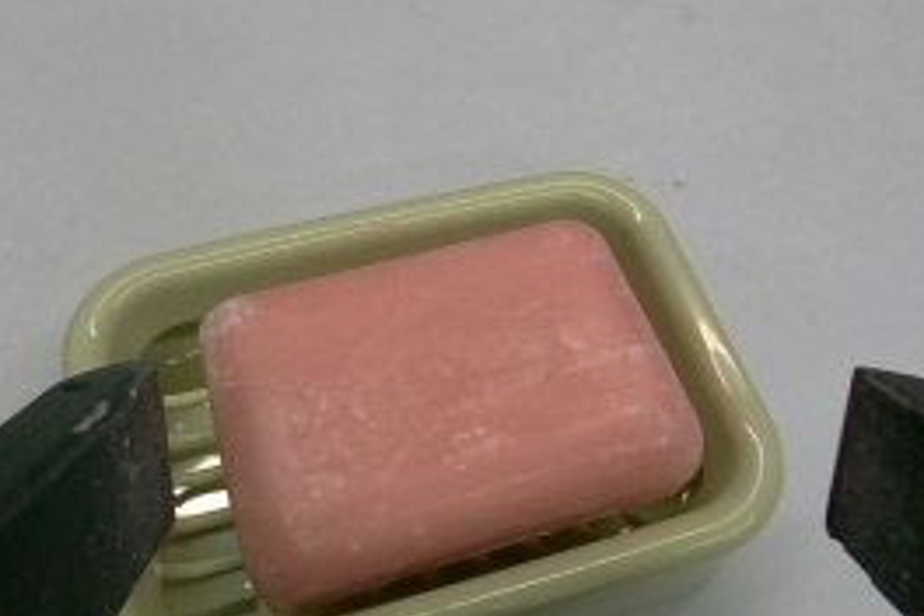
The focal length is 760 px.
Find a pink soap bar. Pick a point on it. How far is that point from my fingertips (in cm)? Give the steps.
Where the fingertips would meet: at (488, 404), depth ≈ 11.4 cm
Pink soap bar: at (453, 407), depth ≈ 12.2 cm
Ahead = object depth - fingertip depth = 12.2 - 11.4 = 0.8 cm
Right of the fingertips ≈ -0.5 cm
Down from the fingertips ≈ 0.1 cm
Straight-line distance = √(ahead² + right² + down²) = √(0.8² + (-0.5)² + 0.1²) = 0.9 cm
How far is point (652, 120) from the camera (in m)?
0.214
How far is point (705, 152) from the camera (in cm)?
20.9
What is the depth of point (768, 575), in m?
0.155
